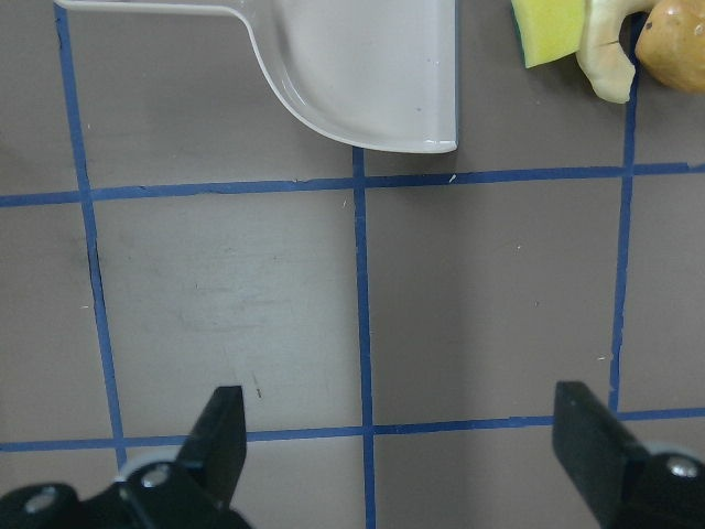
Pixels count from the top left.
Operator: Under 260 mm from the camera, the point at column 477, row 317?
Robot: no
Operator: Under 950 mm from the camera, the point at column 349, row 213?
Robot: yes
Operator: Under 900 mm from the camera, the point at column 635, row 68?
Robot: yes
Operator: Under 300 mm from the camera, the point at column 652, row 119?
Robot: no
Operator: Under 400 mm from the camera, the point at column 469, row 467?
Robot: no
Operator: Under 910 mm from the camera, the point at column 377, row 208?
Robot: yes
